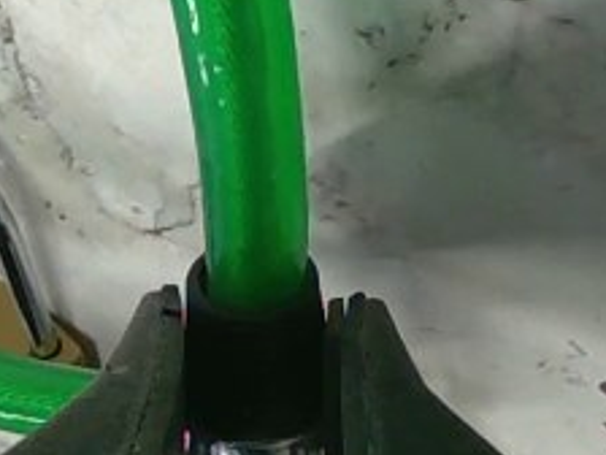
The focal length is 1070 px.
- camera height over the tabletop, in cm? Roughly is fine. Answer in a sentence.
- The camera is 9 cm above the tabletop.
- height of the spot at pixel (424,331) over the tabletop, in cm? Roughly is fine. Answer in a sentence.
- The spot at pixel (424,331) is 0 cm above the tabletop.
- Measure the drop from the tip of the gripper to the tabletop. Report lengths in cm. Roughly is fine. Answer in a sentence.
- The tool tip's height over the tabletop is 2 cm.
